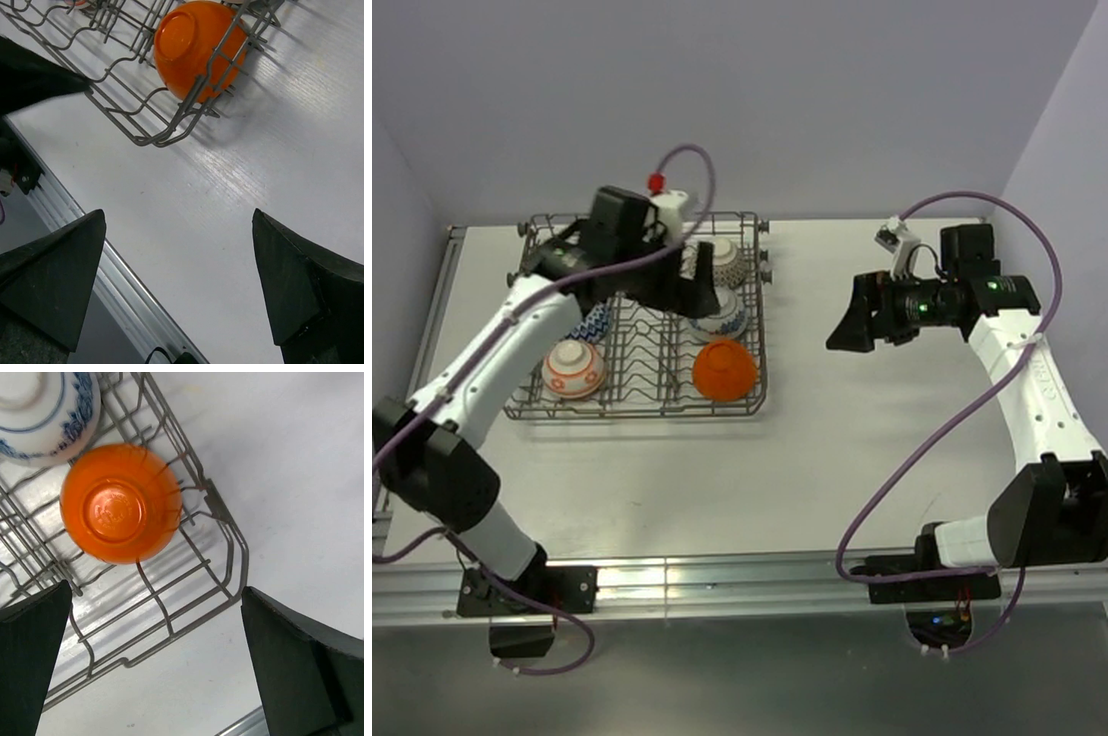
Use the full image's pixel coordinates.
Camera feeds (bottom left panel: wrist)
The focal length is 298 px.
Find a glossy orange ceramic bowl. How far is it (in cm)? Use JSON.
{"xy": [121, 502], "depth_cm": 23.8}
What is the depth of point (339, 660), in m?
0.07
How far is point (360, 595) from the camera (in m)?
0.37
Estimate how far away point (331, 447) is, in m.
0.32
